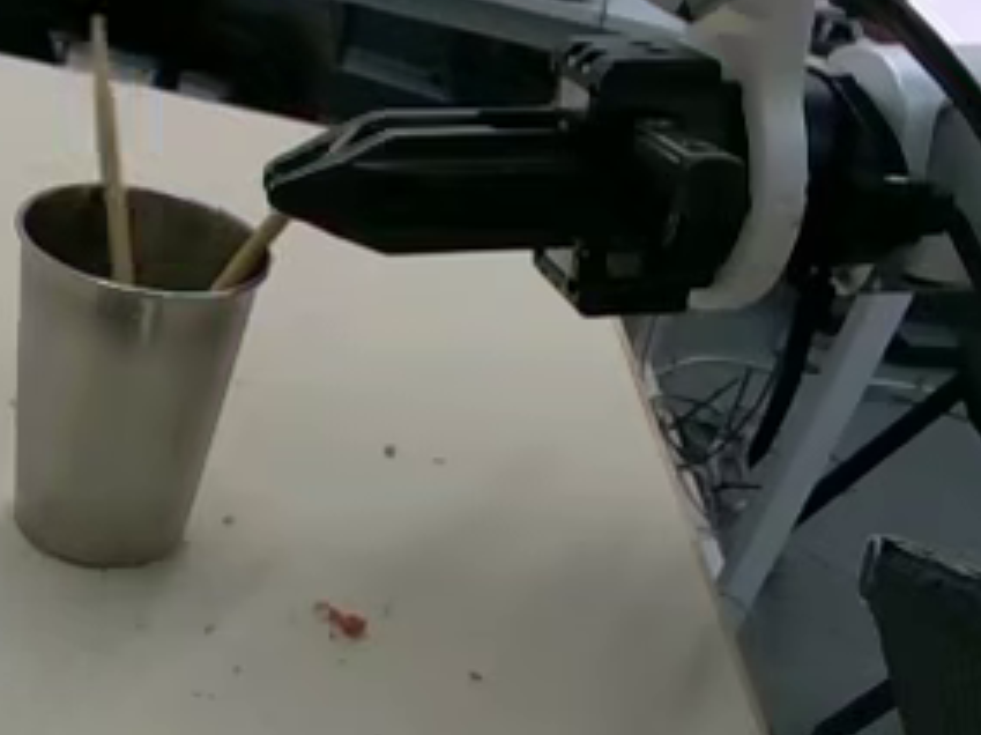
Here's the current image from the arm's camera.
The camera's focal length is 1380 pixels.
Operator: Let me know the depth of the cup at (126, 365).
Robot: Roughly 33.4 cm from the viewpoint.
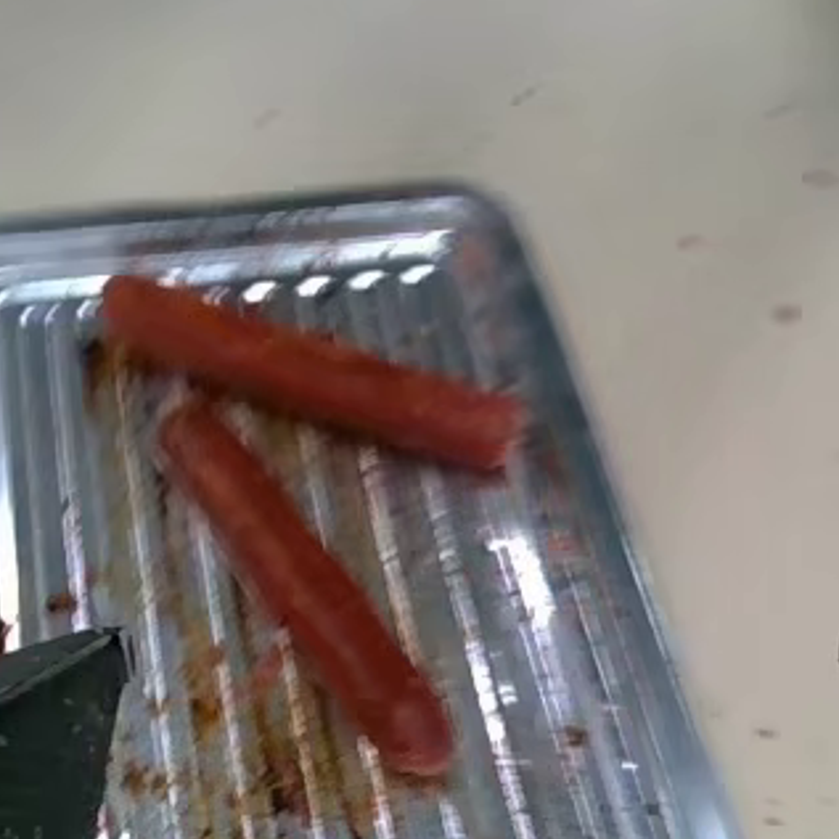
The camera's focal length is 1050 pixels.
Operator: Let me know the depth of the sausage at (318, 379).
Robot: Roughly 21.4 cm from the viewpoint.
